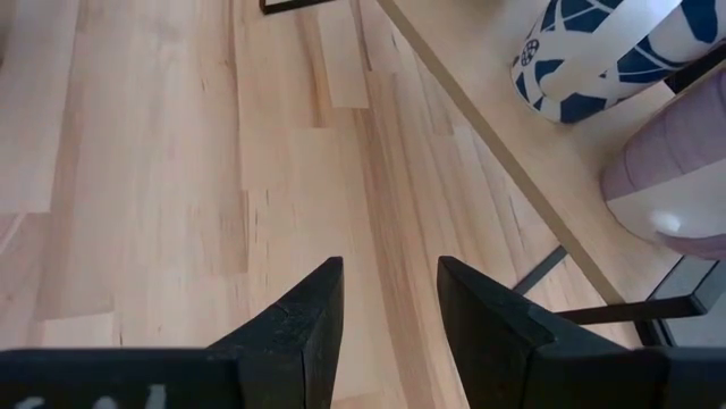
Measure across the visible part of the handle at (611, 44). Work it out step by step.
Real size ≈ 1.8 cm
Edges: (597, 29), (622, 56)
Size in pixels = √((622 - 597)² + (56 - 29)²) = 37 px
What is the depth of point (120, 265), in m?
0.271
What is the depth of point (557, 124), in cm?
25.0
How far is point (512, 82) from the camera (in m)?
0.254
